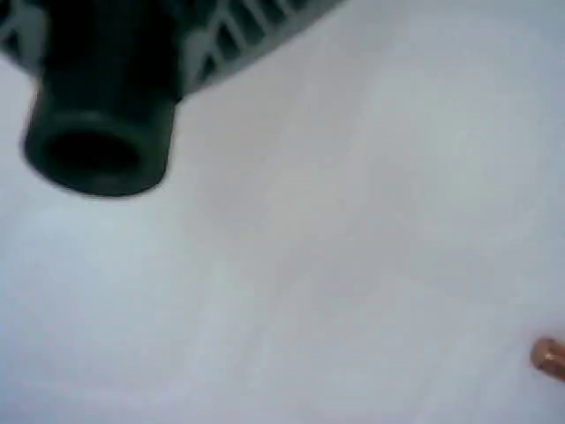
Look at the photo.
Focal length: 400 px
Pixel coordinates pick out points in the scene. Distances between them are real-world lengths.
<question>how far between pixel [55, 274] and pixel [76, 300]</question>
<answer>Approximately 2.0 cm</answer>
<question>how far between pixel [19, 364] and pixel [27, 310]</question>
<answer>Approximately 2.6 cm</answer>
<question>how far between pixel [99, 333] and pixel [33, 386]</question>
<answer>Approximately 3.5 cm</answer>
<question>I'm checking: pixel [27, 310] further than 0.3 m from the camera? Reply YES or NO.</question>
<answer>NO</answer>
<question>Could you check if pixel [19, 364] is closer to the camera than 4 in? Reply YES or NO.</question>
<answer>NO</answer>
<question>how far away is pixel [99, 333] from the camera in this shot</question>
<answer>Approximately 19.7 cm</answer>
